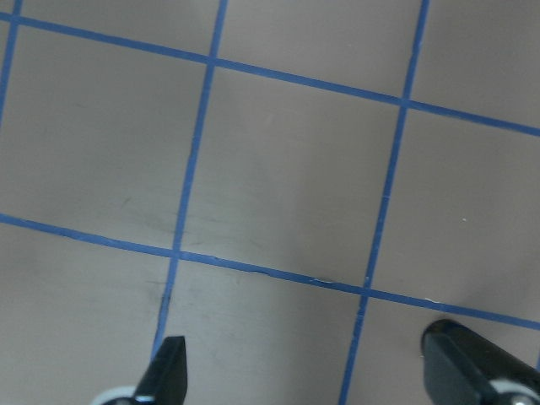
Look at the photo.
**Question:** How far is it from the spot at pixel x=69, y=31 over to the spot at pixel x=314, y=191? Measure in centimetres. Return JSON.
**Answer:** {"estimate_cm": 35.3}

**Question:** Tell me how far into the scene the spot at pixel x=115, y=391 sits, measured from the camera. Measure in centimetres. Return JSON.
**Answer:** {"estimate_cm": 48.8}

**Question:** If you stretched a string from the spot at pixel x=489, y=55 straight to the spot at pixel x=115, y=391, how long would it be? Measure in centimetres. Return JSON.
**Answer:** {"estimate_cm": 62.7}

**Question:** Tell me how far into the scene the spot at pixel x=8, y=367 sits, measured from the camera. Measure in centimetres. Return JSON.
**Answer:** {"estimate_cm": 48.4}

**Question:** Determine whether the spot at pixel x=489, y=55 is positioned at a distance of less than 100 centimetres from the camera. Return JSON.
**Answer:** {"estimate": true}

